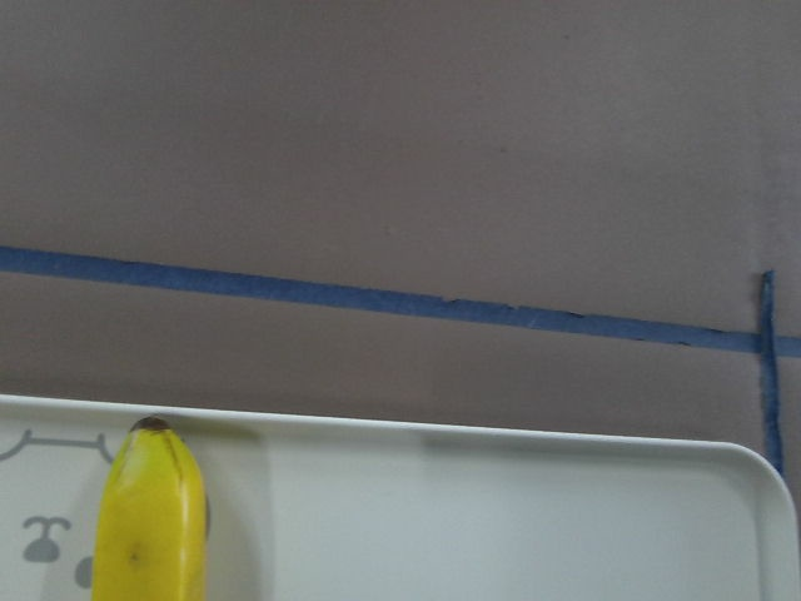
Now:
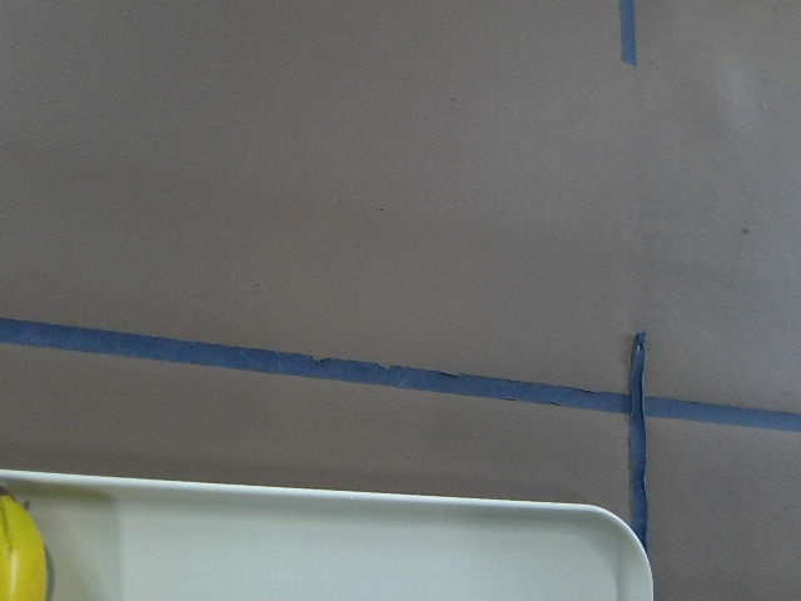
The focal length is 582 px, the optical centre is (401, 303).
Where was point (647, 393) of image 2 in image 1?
[778, 332]
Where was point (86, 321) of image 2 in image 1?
[225, 264]
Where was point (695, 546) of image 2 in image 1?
out of view
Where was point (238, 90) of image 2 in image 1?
[353, 33]
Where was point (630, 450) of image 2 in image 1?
[762, 390]
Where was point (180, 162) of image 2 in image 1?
[303, 106]
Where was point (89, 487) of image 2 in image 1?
[240, 425]
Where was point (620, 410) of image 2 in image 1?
[750, 349]
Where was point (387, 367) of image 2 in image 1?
[516, 308]
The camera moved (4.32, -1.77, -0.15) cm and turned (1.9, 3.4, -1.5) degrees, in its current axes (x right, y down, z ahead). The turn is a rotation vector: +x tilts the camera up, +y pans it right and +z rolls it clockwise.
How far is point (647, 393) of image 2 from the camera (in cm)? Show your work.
Same point in image 1: (778, 332)
Lens distortion: small
Corrected for the turn = (778, 332) rotated by (-1.9, -3.4, 1.5) degrees = (730, 359)
Parallax in x = 730 - 647 = 83 px
Pixels from centre = 730 - 401 = 329 px
Depth = (focal length * move right - pixels from centre * move ahead) / parallax = (582 * 4.32 - 329 * (-0.15)) / 83 = (2514.24 - (-49.35)) / 83 = 2563.59 / 83 = 30.9 cm
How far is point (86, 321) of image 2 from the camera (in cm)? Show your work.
Same point in image 1: (225, 264)
Lens distortion: small
Corrected for the turn = (225, 264) rotated by (-1.9, -3.4, 1.5) degrees = (188, 278)
Parallax in x = 188 - 86 = 102 px
Pixels from centre = 188 - 401 = -213 px
Depth = (focal length * move right - pixels from centre * move ahead) / parallax = (582 * 4.32 - (-213) * (-0.15)) / 102 = (2514.24 - 31.95) / 102 = 2482.29 / 102 = 24.3 cm
